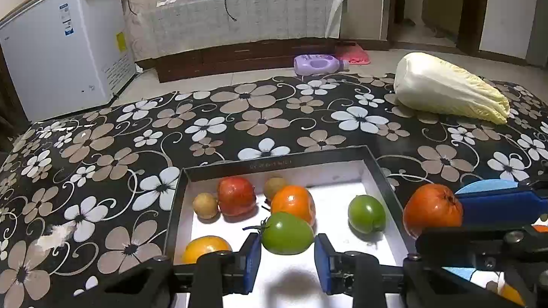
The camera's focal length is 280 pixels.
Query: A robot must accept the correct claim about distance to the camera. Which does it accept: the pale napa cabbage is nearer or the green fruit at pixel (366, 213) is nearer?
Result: the green fruit is nearer
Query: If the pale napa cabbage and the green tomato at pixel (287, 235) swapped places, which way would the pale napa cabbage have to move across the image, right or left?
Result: left
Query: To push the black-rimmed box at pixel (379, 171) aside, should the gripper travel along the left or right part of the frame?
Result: right
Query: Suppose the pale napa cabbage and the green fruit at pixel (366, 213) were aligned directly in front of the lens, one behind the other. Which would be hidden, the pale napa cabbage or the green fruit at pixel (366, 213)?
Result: the pale napa cabbage
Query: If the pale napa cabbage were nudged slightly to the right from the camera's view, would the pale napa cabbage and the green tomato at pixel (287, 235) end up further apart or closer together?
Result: further apart
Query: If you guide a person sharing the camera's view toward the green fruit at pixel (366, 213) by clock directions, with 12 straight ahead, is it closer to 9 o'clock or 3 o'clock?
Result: 3 o'clock
